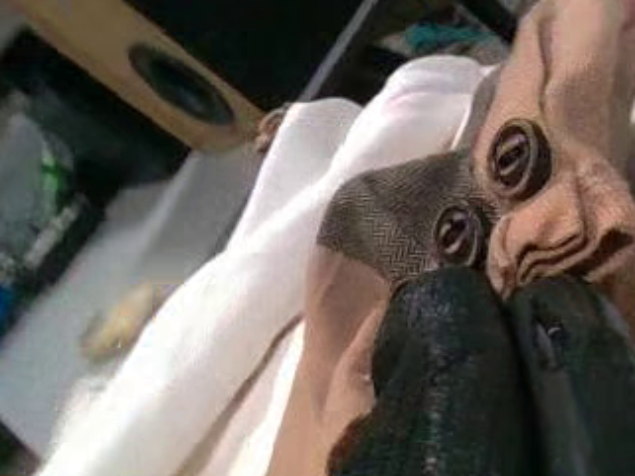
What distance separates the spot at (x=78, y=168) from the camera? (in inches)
48.3 in
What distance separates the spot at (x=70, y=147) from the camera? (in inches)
45.0 in
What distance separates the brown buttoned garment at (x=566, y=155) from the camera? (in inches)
4.0 in
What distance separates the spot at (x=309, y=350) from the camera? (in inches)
5.3 in
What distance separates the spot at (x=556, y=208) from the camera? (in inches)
3.8 in
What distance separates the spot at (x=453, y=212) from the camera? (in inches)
4.4 in
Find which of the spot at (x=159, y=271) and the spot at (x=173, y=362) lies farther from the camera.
The spot at (x=159, y=271)
